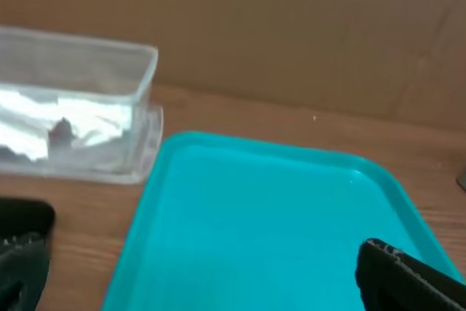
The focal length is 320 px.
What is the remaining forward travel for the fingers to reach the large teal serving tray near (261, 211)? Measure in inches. 8.2 inches
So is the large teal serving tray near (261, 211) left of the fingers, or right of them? right
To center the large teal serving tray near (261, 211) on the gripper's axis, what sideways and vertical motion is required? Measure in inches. 2.4 inches right and 6.1 inches down
